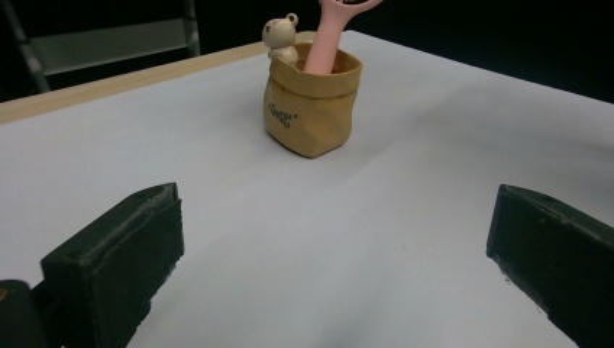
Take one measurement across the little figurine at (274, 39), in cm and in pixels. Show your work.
Physical size: about 2.5 cm
Edge pixels: (262, 39), (294, 39)
Size in pixels = 294 - 262 = 32 px
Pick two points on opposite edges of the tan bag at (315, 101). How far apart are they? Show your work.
Physical size: about 7.4 cm
Edge pixels: (266, 93), (350, 107)
Size in pixels = sqrt((350 - 266)^2 + (107 - 93)^2) = 85 px
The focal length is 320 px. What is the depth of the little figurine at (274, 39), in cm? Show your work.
Depth = focal length * physical size / size in pixels = 320 * 2.5 / 32 = 25.0 cm
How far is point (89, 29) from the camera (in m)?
1.402
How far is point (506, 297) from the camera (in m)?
0.191
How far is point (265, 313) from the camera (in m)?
0.169
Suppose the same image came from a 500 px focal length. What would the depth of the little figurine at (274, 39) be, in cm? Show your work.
Depth = focal length * physical size / size in pixels = 500 * 2.5 / 32 = 39.1 cm
